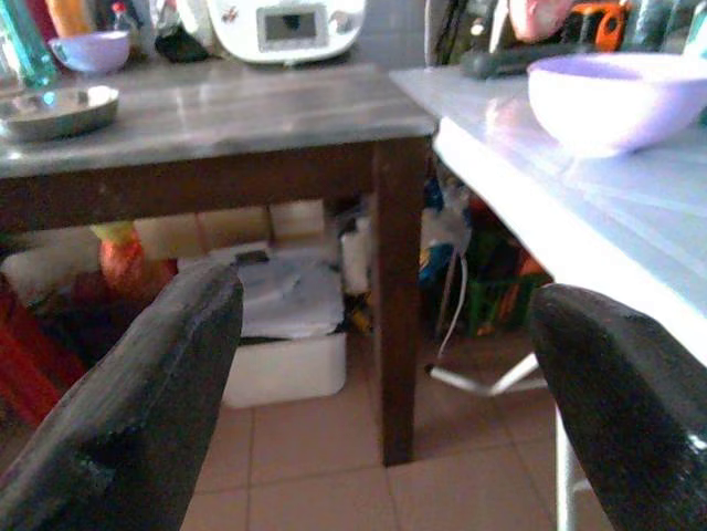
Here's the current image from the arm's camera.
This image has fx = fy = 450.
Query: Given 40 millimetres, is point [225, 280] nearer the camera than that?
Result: No.
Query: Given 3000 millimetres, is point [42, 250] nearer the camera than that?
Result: Yes.
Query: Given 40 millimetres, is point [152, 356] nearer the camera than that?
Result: No.
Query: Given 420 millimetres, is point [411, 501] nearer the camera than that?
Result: No.
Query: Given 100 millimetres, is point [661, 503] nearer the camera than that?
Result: Yes.
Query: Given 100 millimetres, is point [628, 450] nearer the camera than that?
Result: Yes.
